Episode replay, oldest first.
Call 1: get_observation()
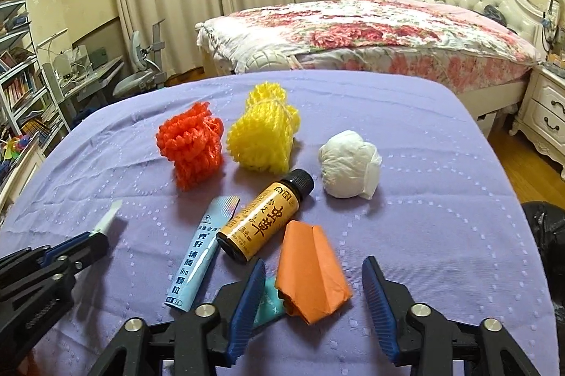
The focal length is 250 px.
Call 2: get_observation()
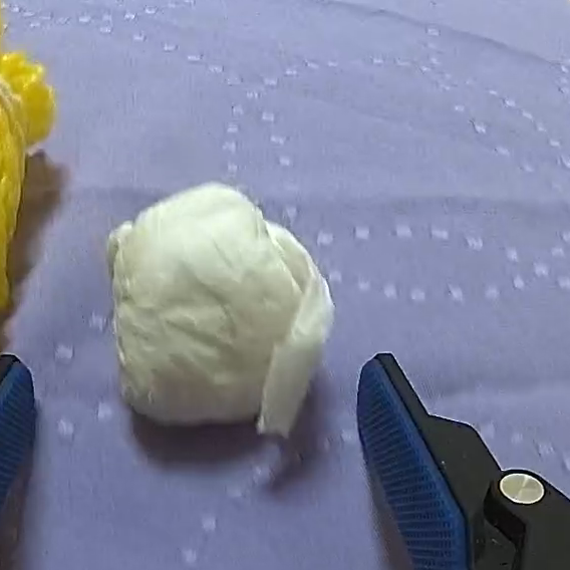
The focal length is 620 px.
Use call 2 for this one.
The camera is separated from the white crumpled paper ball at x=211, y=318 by 4 in.
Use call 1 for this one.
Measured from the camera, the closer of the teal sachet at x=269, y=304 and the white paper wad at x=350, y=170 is the teal sachet.
